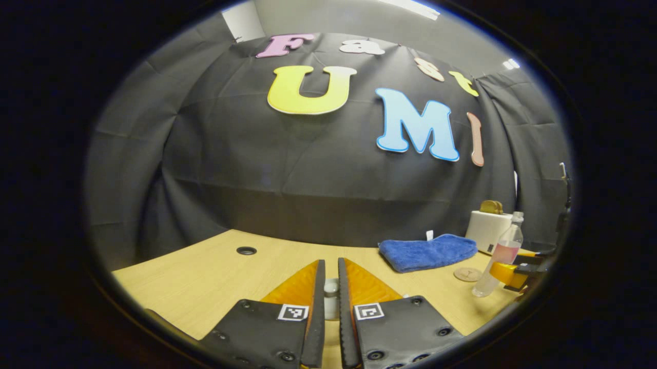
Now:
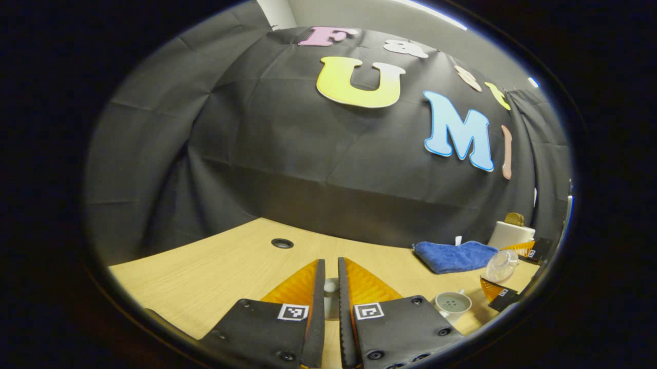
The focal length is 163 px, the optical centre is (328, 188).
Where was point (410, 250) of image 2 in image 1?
[376, 249]
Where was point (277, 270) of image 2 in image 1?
[238, 275]
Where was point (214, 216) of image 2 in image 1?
[192, 230]
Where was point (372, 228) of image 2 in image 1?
[333, 231]
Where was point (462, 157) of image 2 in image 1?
[420, 150]
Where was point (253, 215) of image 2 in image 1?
[224, 227]
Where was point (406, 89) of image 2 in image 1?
[358, 90]
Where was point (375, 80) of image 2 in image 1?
[324, 85]
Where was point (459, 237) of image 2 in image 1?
[430, 231]
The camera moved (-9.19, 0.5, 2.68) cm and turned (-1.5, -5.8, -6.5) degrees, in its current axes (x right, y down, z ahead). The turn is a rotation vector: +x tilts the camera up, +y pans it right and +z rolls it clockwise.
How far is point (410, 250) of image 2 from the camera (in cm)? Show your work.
Same point in image 1: (376, 249)
Lens distortion: too large to triangulate
Depth by eye ≈ 49.5 cm
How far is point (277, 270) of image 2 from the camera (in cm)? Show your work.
Same point in image 1: (238, 275)
Lens distortion: too large to triangulate
Depth by eye ≈ 26.9 cm
